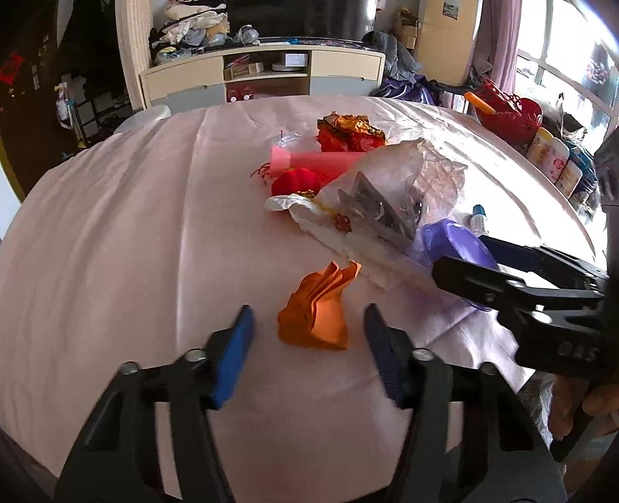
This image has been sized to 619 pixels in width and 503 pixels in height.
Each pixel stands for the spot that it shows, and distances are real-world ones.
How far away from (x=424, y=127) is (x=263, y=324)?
1.288ft

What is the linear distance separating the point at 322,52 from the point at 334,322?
4.866ft

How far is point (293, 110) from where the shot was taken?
0.326 m

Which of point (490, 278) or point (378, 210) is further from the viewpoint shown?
point (378, 210)

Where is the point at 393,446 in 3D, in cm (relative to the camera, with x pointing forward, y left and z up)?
(8.2, -4.1, -9.7)

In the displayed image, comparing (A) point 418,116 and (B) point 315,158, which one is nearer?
(B) point 315,158

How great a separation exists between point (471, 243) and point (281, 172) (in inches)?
5.64

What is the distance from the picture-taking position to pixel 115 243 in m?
0.148

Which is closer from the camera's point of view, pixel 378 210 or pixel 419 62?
pixel 378 210

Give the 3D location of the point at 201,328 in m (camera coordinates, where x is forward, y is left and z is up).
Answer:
(0.117, 0.060, -0.044)

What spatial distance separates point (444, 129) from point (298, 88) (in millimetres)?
1285

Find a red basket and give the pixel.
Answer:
(507, 116)

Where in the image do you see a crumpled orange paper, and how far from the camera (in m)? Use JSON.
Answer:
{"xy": [315, 310], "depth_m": 0.096}

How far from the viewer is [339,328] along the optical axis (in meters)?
0.111

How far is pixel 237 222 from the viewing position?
0.168m

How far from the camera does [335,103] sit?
1.209 feet

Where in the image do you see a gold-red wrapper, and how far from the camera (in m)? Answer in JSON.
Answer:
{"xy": [350, 134], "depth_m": 0.185}

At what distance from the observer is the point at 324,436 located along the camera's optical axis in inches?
3.43

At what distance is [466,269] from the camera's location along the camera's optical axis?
103mm

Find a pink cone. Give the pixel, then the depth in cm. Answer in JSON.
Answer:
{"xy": [310, 161], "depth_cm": 17.2}

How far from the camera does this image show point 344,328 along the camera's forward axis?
0.116 metres
